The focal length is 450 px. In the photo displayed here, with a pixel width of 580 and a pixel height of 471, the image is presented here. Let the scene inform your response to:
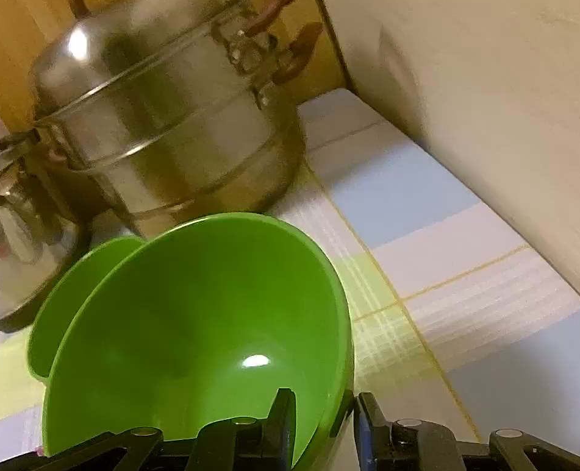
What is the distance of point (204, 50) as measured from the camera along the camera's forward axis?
0.389 m

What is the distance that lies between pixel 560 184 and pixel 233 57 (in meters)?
0.302

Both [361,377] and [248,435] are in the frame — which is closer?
[248,435]

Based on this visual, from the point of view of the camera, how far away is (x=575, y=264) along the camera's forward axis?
0.290 m

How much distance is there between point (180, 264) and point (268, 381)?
0.214 ft

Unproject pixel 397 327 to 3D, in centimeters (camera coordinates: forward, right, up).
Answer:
(33.3, 8.1, -6.9)

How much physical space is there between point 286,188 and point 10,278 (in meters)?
0.384

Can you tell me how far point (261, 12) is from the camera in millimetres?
367

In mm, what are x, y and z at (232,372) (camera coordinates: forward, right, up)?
(203, -27, -63)

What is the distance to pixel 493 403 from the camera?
0.257m

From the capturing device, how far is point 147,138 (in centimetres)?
41.6

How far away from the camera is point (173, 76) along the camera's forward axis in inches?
15.35

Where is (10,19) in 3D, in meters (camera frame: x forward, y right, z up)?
(0.512, -0.402, 0.322)

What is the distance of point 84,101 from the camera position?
38.9 cm

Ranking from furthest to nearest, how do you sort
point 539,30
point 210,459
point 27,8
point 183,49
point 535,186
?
point 27,8 → point 183,49 → point 535,186 → point 539,30 → point 210,459

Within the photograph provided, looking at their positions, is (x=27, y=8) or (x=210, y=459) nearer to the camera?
(x=210, y=459)

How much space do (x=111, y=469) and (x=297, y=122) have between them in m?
0.475

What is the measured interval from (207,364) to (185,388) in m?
0.016

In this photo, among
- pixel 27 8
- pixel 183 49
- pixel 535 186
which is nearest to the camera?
pixel 535 186

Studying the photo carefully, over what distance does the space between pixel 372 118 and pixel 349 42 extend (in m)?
0.127

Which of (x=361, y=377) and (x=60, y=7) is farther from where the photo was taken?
(x=60, y=7)

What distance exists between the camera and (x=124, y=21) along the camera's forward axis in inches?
14.52

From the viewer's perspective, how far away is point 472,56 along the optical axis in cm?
31.5
